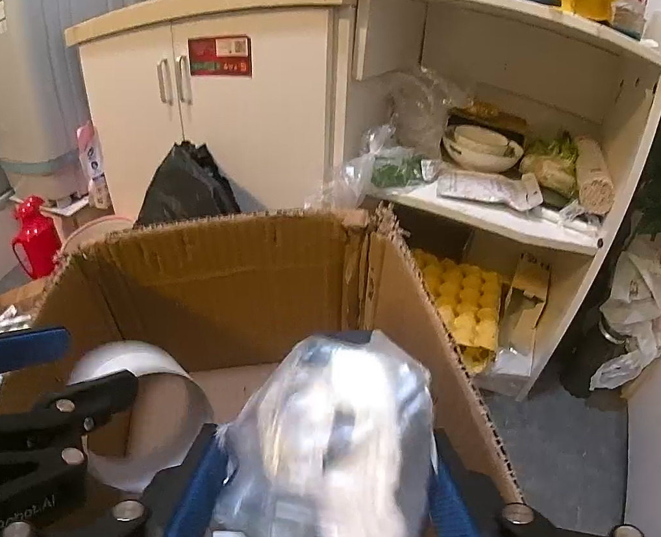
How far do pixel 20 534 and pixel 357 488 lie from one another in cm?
8.3

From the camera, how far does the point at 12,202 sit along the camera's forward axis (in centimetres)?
115.1

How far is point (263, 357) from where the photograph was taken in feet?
1.083

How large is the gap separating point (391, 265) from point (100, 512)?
255mm

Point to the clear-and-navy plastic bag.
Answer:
(343,490)

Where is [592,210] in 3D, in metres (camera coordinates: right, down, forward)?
(0.450, -0.117, 0.585)

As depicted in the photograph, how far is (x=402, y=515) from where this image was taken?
0.087 metres

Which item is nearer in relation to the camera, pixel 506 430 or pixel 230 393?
pixel 230 393

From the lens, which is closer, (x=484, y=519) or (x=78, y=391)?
(x=484, y=519)

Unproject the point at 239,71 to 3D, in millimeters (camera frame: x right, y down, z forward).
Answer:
(-156, -352, 637)

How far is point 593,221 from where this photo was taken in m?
0.597

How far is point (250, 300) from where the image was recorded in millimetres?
292

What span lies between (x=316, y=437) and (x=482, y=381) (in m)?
0.872

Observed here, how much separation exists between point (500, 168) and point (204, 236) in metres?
0.654

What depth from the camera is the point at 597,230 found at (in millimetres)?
591

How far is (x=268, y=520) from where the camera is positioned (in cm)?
9.1

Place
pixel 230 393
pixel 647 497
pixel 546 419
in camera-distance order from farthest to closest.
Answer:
pixel 546 419
pixel 647 497
pixel 230 393

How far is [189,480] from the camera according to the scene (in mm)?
83
